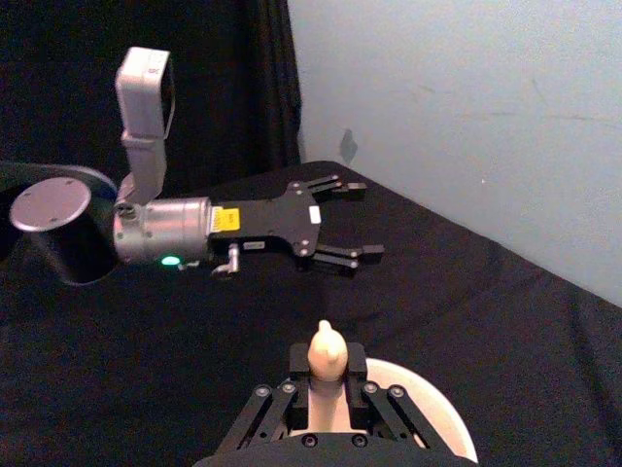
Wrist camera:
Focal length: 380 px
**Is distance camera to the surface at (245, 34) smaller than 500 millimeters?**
No.

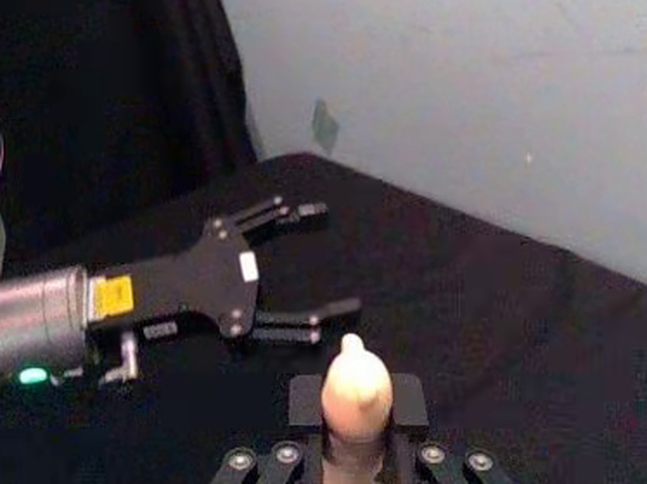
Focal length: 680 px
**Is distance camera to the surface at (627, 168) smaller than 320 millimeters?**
No.

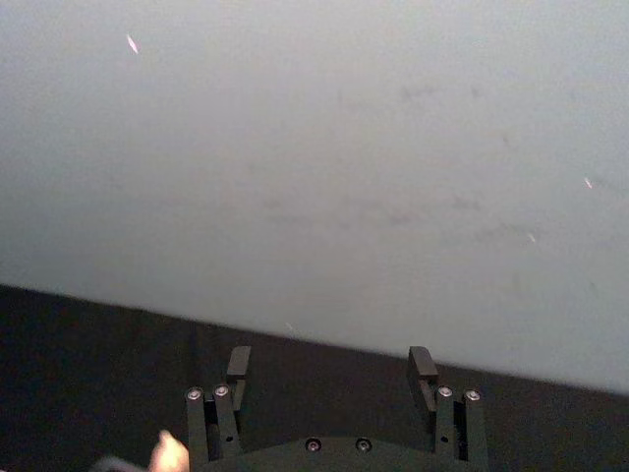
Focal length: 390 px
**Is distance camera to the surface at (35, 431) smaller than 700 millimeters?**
Yes.

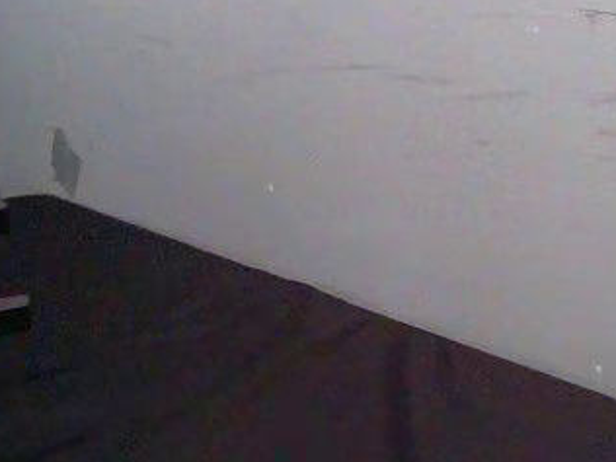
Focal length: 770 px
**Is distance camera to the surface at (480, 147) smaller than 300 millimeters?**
No.

